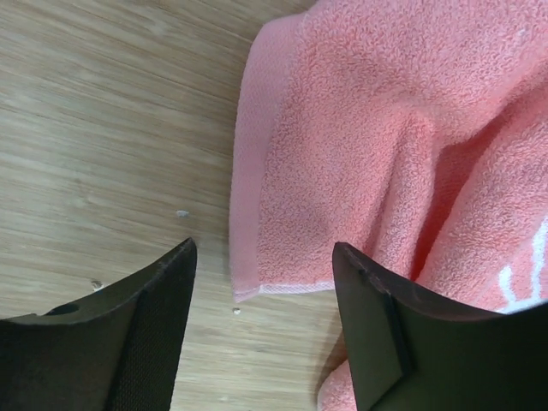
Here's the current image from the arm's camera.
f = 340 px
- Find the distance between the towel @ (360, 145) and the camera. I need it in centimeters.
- 14.8 cm
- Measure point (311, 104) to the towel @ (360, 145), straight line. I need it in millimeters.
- 30 mm
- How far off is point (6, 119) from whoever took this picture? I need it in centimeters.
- 11.8 cm
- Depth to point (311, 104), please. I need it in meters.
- 0.136 m
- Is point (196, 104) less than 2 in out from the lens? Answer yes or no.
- no
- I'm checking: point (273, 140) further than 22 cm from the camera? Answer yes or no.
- no
